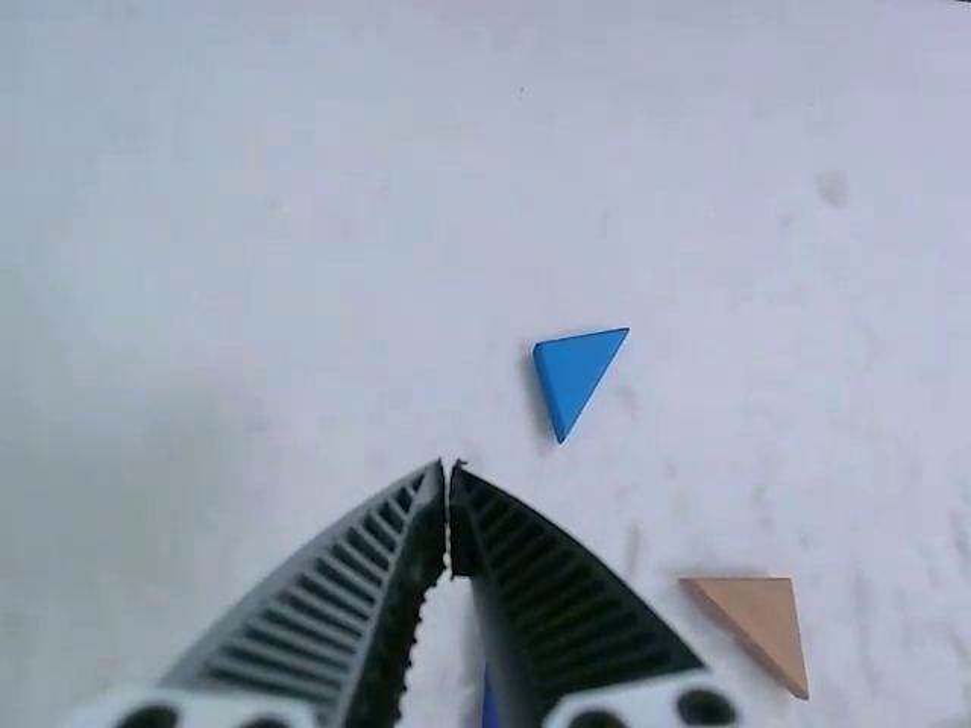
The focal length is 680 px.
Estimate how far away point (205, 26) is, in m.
0.26
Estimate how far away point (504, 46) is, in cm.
27.7
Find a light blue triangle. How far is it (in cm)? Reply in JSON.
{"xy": [577, 378], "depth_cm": 21.9}
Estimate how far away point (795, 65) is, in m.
0.29
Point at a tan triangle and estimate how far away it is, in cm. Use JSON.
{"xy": [757, 624], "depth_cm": 20.0}
